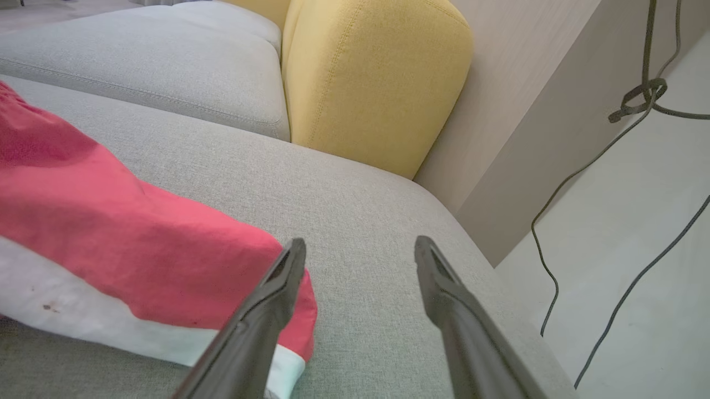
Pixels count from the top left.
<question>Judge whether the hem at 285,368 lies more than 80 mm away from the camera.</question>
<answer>yes</answer>
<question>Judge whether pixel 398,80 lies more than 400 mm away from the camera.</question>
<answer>yes</answer>
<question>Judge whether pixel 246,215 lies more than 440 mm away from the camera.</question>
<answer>no</answer>
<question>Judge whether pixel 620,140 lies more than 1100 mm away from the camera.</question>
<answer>no</answer>
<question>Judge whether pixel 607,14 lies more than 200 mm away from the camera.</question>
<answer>yes</answer>
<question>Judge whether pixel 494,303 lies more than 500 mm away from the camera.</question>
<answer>no</answer>
